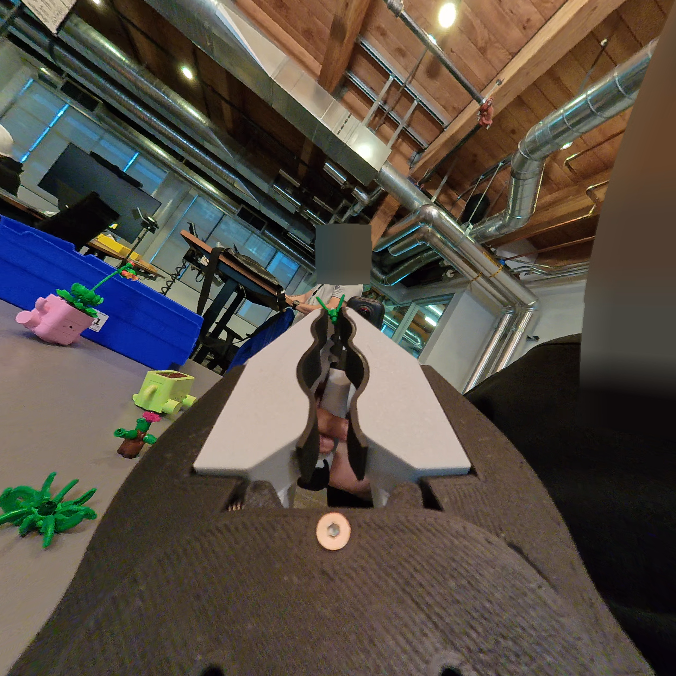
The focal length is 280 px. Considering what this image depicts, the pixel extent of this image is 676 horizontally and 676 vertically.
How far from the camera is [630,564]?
0.573 ft

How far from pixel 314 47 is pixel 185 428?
3.948m

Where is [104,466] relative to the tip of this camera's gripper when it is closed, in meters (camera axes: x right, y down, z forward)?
(-0.180, 0.113, 0.066)

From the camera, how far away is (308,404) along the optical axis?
0.263ft

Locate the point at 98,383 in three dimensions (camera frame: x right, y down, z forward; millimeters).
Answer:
(-280, 53, 332)

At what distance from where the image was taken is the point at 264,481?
61 mm

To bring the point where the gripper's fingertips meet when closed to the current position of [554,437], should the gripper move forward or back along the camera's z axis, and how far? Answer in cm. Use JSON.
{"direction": "forward", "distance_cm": 10.3}

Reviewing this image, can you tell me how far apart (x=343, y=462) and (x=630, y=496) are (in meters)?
0.212

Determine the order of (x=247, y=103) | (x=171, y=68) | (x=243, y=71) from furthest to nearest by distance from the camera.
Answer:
(x=171, y=68) → (x=247, y=103) → (x=243, y=71)

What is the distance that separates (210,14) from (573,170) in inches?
126.25

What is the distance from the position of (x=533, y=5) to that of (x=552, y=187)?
4.550ft

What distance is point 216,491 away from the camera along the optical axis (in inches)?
2.35

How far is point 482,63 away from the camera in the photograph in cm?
222.2

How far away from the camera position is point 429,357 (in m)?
3.305

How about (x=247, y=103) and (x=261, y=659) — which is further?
(x=247, y=103)

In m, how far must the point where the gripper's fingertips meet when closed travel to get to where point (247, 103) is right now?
4.994

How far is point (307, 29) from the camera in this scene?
2.675 meters

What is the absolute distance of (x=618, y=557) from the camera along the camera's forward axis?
18.0 centimetres

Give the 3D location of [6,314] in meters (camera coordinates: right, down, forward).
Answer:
(-0.425, -0.030, 0.363)

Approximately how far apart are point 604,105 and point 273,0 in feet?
9.771

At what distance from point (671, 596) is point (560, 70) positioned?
3116 millimetres

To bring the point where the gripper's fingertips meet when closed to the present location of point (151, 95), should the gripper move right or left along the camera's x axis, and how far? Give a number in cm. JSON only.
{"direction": "left", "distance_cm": 267.7}

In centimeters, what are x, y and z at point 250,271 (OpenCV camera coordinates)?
(-54.0, -41.1, 175.7)

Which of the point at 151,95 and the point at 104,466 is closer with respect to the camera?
the point at 104,466

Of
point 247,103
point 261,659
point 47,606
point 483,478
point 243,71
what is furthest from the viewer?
point 247,103

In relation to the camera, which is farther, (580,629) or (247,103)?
(247,103)

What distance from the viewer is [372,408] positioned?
3.12 inches
